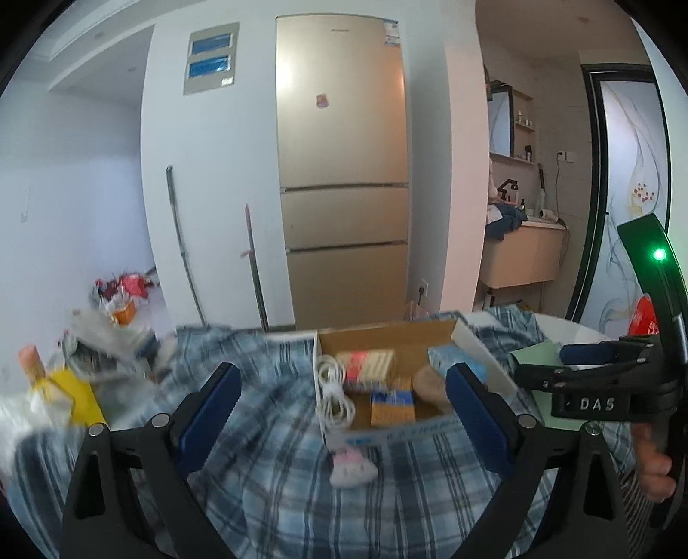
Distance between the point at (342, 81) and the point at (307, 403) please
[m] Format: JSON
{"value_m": 1.071}
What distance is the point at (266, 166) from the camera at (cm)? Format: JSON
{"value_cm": 133.4}
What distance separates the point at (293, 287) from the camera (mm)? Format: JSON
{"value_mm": 1116}
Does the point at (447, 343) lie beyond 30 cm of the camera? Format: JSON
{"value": true}
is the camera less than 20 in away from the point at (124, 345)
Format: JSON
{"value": true}
